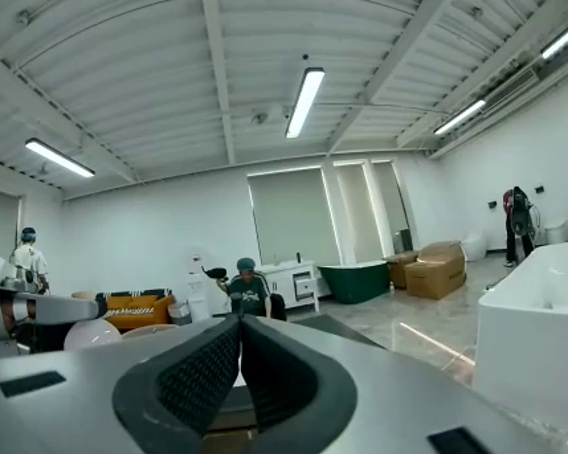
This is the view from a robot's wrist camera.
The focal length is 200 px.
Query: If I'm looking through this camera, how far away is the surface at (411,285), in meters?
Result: The surface at (411,285) sits about 2.963 m away.
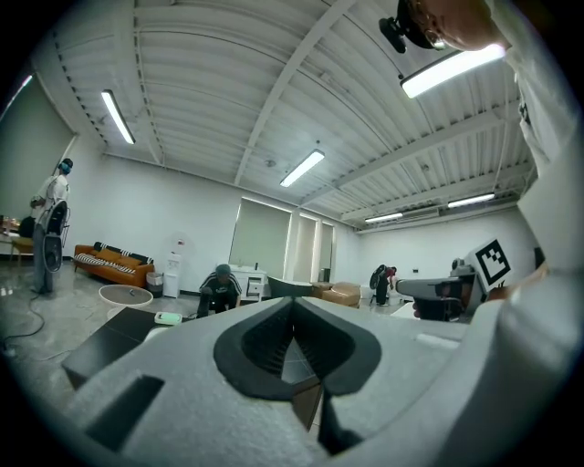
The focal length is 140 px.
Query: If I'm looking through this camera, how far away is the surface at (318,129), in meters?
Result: The surface at (318,129) sits about 1.714 m away.
